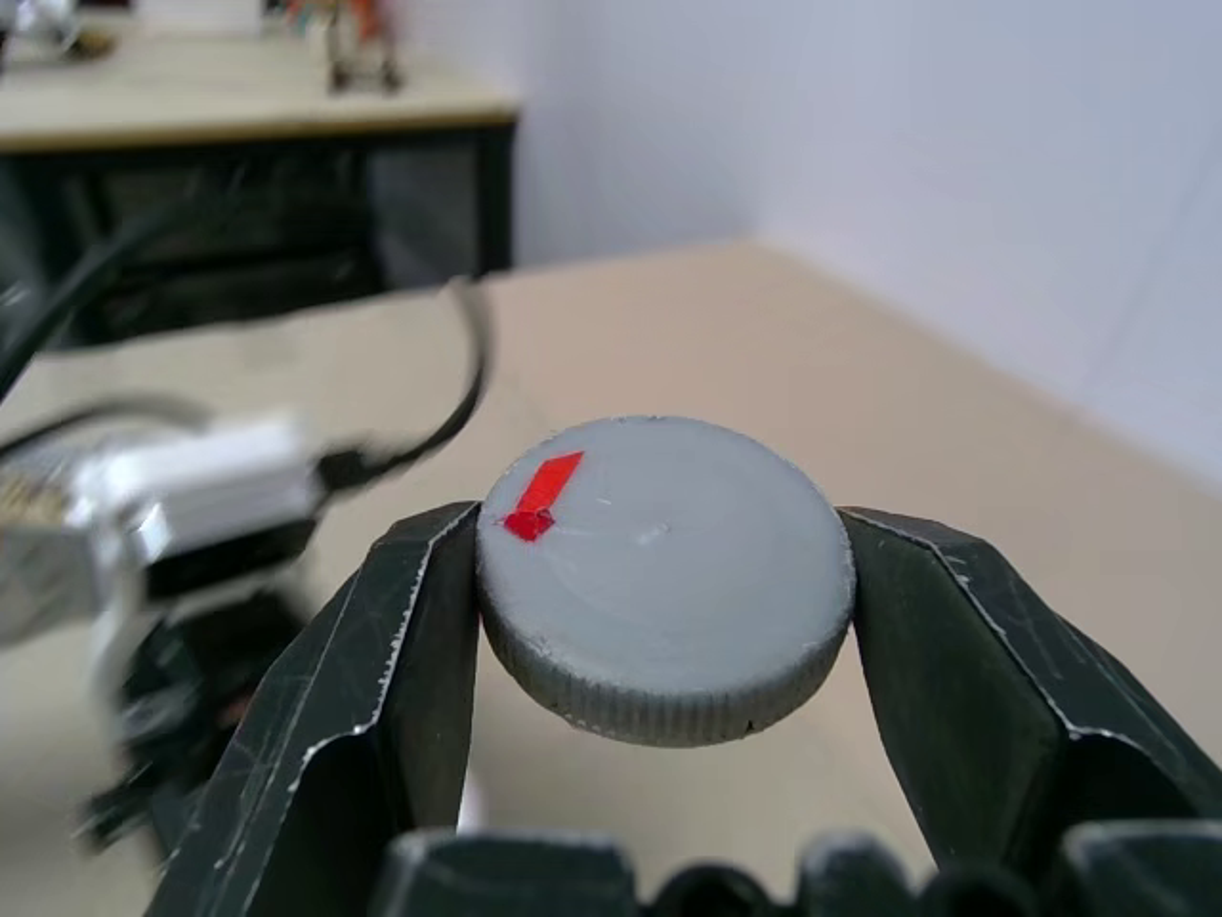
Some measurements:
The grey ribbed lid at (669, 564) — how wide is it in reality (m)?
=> Close to 0.045 metres.
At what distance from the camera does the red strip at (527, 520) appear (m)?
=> 0.097 metres, roughly.
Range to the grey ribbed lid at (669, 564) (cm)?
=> The depth is 9.2 centimetres.
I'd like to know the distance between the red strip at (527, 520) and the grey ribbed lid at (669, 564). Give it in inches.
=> approx 0.7 inches
